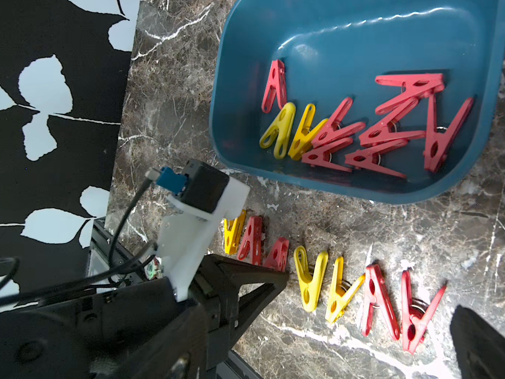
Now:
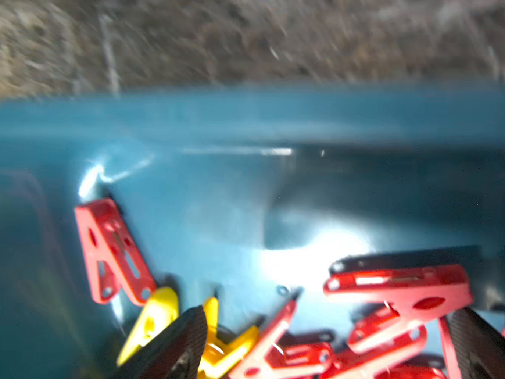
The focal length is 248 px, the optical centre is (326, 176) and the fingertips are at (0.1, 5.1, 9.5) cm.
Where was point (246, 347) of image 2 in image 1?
[322, 124]
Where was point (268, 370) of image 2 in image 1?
[331, 132]
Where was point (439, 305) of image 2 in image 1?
[425, 84]
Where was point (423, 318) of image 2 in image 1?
[416, 91]
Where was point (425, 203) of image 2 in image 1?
[427, 39]
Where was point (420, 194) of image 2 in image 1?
[424, 35]
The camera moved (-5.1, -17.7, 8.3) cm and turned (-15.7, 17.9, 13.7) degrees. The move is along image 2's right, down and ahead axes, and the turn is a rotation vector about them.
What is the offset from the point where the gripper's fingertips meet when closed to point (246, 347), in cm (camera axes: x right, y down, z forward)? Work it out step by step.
Same point in image 1: (322, 124)
Lens distortion: small
Without the rotation = (322, 124) rotated by (15.7, -17.9, -13.7) degrees = (213, 54)
Parallax in y = 54 - 347 = -293 px
Pixels from centre = 54 - 176 = -122 px
Depth = (focal length × move down - pixels from centre × move ahead) / parallax = (248 × (-17.7) - (-122) × 8.3) / (-293) = (-4389.6 - (-1012.6)) / (-293) = -3377 / (-293) = 11.5 cm
Right of the camera ≈ -3.7 cm
Down from the camera ≈ 7.4 cm
From the fingertips = (right, down, depth) - fingertips = (-3.7, 7.4, 11.5) - (0.1, 5.1, 9.5) = (-3.8, 2.3, 2.0) cm
If I closed now, would that point be between the fingertips? no
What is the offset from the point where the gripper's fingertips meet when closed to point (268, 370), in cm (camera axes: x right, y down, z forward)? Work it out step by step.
Same point in image 1: (331, 132)
Lens distortion: small
Without the rotation = (331, 132) rotated by (15.7, -17.9, -13.7) degrees = (227, 62)
Parallax in y = 62 - 370 = -308 px
Pixels from centre = 62 - 176 = -114 px
Depth = (focal length × move down - pixels from centre × move ahead) / parallax = (248 × (-17.7) - (-114) × 8.3) / (-308) = (-4389.6 - (-946.2)) / (-308) = -3443.4 / (-308) = 11.2 cm
Right of the camera ≈ -2.6 cm
Down from the camera ≈ 8.2 cm
From the fingertips = (right, down, depth) - fingertips = (-2.6, 8.2, 11.2) - (0.1, 5.1, 9.5) = (-2.7, 3.1, 1.7) cm
If I closed now, would that point be between the fingertips? no
